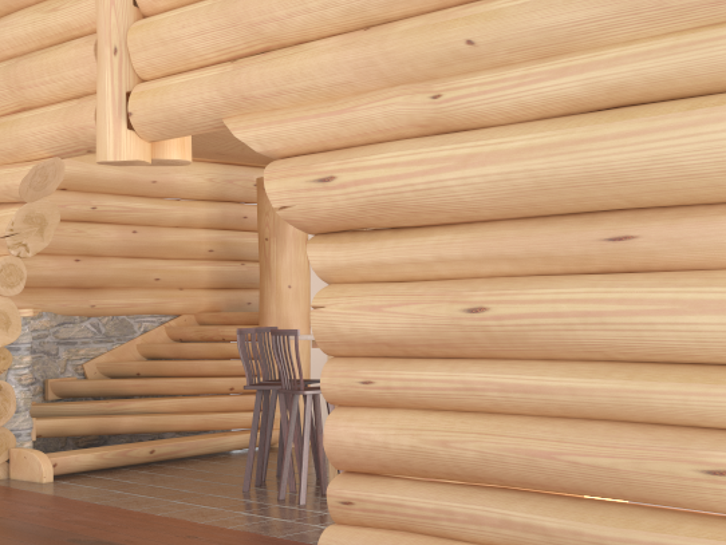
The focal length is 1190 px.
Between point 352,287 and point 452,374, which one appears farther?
point 352,287

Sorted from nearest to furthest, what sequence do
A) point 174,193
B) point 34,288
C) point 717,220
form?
point 717,220 < point 34,288 < point 174,193

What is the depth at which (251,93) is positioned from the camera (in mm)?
7886

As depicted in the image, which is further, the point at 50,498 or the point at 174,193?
the point at 174,193

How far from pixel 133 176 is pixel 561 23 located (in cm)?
778

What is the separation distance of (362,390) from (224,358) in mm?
6134

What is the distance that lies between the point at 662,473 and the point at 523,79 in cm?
218

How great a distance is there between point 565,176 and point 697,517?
70.6 inches

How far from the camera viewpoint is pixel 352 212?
7.15 m

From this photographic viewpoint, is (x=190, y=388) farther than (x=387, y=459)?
Yes

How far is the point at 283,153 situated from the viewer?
781 centimetres

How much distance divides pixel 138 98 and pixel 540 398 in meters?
4.16

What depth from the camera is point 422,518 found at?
6.72m

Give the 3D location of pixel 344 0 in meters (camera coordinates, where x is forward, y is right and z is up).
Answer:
(7.27, -0.11, 1.66)

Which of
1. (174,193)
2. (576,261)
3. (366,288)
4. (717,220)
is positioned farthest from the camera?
(174,193)

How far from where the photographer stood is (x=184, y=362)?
41.9ft

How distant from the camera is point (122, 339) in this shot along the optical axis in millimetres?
13064

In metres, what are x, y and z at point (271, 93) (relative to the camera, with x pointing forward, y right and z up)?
(7.76, -0.59, 1.17)

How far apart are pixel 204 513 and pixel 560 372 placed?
3.56 meters

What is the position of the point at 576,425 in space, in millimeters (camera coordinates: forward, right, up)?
(6051, 1097, -784)

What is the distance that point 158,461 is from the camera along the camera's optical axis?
461 inches

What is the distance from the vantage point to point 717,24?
18.2ft

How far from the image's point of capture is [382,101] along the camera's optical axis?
23.1 feet
